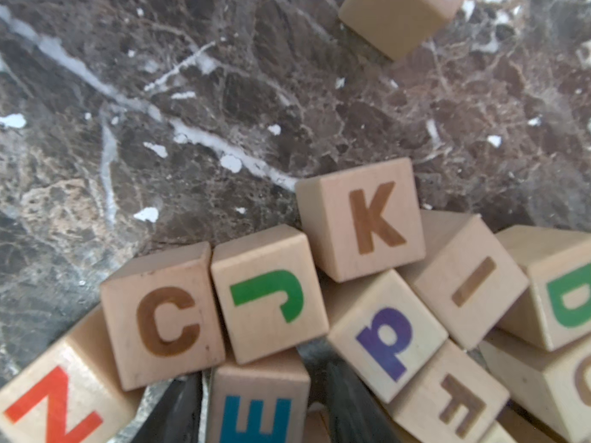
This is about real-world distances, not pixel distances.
measured distance the spot at pixel (554, 423) to the spot at pixel (276, 254)	12 cm
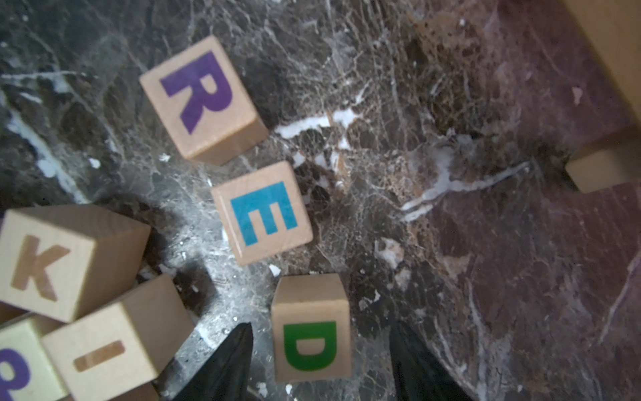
measured distance the spot at pixel (511, 373) to the spot at pixel (465, 168)	11 cm
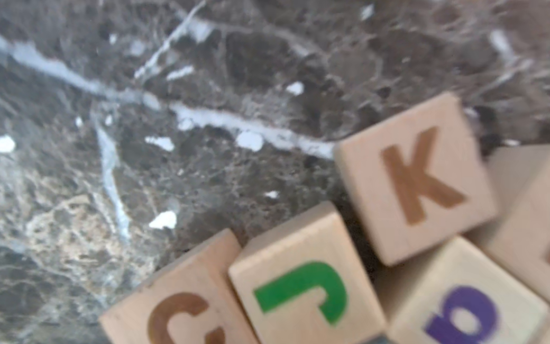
measured distance the spot at pixel (103, 57) to the spot at pixel (79, 179)	4 cm
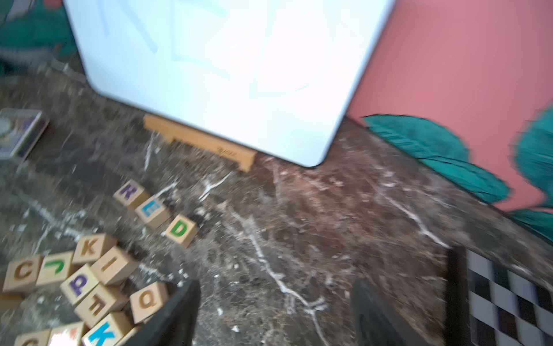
measured distance the spot at pixel (215, 109) to the spot at pixel (356, 180)	29 cm
